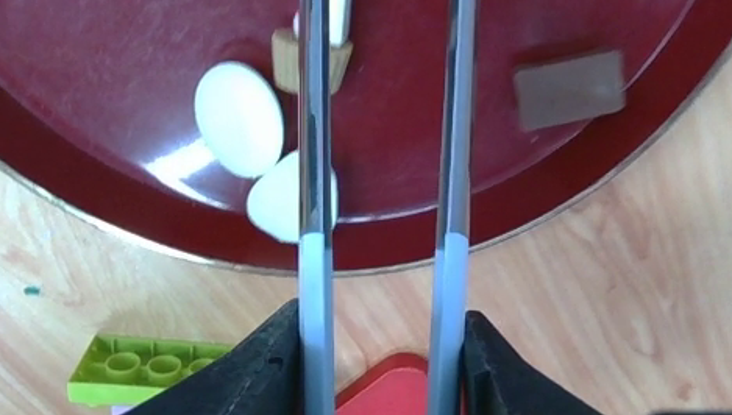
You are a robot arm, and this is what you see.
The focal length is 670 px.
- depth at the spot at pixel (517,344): 11.5 inches
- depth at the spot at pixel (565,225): 10.6 inches
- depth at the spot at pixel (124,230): 9.3 inches
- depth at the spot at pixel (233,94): 8.8 inches
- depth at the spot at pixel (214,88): 8.8 inches
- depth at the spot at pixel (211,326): 11.1 inches
